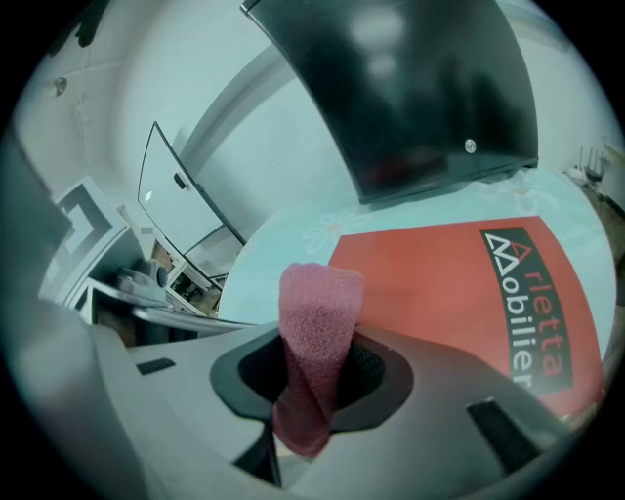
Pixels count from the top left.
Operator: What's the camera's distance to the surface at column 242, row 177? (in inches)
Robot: About 36.5 in
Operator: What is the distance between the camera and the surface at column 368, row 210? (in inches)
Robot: About 11.2 in
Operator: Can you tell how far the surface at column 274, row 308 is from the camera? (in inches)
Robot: About 8.3 in
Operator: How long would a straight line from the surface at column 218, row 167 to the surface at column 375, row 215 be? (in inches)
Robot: About 46.8 in
